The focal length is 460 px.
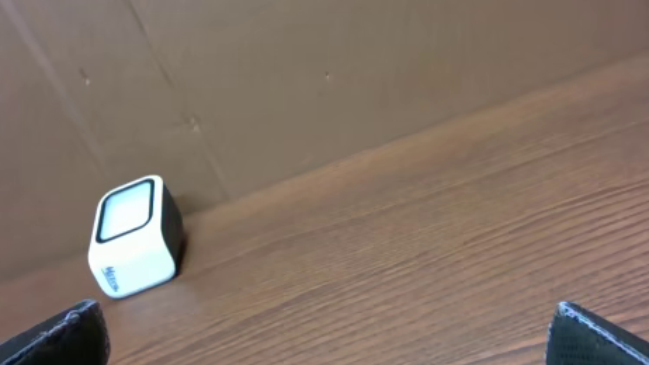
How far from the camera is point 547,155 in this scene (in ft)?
1.522

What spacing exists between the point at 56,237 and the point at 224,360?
449 mm

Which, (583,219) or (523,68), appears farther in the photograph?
(523,68)

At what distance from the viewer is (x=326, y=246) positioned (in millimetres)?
467

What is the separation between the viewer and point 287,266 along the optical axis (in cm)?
46.3

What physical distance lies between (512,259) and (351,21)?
13.61 inches

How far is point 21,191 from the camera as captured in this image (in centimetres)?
65.2

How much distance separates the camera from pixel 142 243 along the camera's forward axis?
1.651 ft

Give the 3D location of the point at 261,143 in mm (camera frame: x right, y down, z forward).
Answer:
(-86, -54, 629)

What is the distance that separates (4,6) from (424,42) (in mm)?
518

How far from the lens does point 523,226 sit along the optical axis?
387mm

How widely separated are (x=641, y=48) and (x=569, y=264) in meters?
0.418

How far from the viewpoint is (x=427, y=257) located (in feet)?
1.305

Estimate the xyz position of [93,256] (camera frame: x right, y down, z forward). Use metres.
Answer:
(-0.256, 0.082, 0.508)

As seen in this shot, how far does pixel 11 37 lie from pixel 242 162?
1.067ft

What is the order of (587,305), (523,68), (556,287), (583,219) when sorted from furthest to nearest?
1. (523,68)
2. (583,219)
3. (556,287)
4. (587,305)

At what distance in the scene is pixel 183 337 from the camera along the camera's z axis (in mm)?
427

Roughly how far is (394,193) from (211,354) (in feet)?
0.816

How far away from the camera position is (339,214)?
0.514 meters

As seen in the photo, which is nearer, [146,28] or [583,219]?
[583,219]

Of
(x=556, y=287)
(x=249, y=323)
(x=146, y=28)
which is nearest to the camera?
(x=556, y=287)

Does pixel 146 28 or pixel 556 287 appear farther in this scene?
pixel 146 28

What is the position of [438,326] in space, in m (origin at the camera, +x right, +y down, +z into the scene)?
(0.082, 0.103, 0.331)
